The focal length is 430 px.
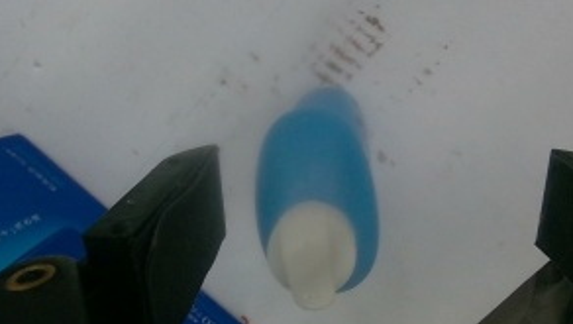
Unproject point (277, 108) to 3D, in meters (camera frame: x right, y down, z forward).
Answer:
(-0.006, -0.042, 0.337)

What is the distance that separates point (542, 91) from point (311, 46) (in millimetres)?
181

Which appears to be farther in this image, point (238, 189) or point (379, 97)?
point (238, 189)

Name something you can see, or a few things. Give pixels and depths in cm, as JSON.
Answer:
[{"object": "bottle", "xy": [318, 191], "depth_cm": 17.0}]

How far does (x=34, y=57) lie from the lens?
357 millimetres

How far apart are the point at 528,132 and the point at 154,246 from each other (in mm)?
320

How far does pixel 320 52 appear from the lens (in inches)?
12.65

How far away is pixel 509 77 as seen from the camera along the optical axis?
304 millimetres

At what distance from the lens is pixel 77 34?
0.35m

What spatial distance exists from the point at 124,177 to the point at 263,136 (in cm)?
12.2

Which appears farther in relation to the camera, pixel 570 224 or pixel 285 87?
pixel 285 87

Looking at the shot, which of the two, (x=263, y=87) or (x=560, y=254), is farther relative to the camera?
(x=263, y=87)

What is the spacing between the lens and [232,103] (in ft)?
1.12

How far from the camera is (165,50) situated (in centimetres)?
33.9

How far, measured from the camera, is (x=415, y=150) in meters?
0.33

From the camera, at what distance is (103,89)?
0.35m

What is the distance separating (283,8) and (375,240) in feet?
0.67

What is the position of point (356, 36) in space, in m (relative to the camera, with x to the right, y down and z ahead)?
(0.053, -0.095, 0.315)
